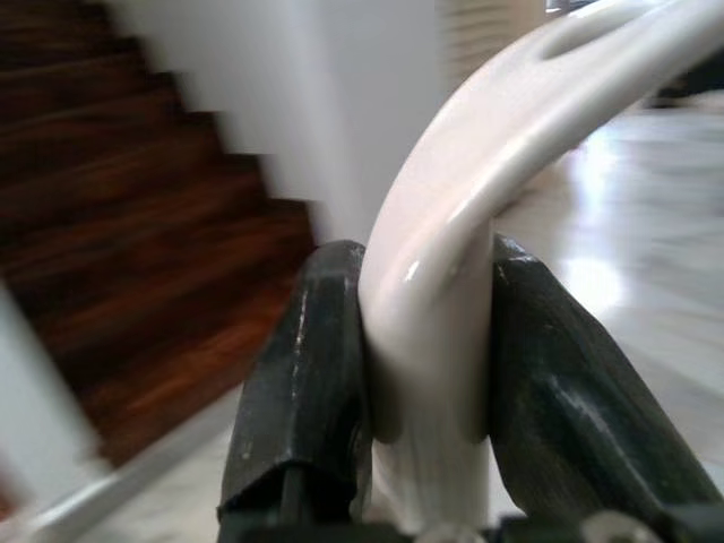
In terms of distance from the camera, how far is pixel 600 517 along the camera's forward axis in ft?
0.283

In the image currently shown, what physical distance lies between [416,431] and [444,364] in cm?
1.5

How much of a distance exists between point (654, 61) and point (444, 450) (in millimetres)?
80

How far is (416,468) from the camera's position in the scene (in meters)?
0.077

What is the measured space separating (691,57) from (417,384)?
7.9cm

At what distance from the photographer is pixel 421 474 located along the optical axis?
0.254ft

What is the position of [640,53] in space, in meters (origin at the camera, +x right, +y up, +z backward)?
(0.052, 0.040, -0.085)

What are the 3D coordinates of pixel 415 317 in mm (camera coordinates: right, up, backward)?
(7, -7, -60)

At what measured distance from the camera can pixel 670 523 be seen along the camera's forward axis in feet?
0.261

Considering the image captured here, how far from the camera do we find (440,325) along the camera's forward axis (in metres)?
0.060

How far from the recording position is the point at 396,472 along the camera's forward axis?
0.077m

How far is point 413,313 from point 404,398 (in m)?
0.015

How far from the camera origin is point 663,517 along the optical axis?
8.0 centimetres

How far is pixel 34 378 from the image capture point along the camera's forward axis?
0.872 meters

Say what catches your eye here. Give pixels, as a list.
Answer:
- curved white broom handle [453,226]
